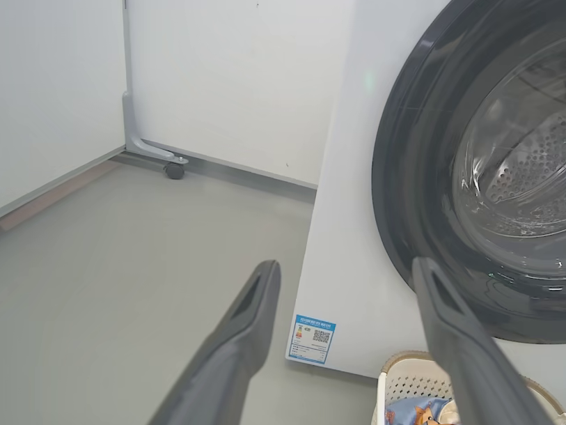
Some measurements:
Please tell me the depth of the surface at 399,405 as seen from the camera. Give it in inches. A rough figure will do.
About 18 inches.
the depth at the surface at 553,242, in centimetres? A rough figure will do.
It's roughly 37 centimetres from the lens.
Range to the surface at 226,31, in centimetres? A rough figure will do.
Estimated at 67 centimetres.
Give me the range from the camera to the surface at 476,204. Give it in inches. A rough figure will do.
Looks like 15 inches.
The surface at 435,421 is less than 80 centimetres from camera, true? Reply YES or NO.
YES
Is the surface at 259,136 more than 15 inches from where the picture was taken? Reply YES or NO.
YES
